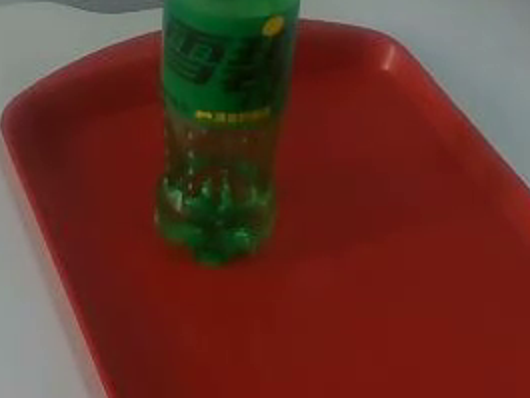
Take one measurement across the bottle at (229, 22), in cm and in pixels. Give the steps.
Actual span ≈ 5.8 cm
Edge pixels: (164, 19), (295, 26)
Apparent span = sqrt((295 - 164)^2 + (26 - 19)^2) = 131 px
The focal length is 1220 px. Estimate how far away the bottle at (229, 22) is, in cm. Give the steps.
Distance = focal length * actual span / apparent span = 1220 * 5.8 / 131 = 54.0 cm
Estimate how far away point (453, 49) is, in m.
0.775
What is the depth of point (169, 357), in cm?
57.5
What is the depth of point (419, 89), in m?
0.728
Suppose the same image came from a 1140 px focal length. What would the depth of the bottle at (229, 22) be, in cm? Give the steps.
Distance = focal length * actual span / apparent span = 1140 * 5.8 / 131 = 50.5 cm
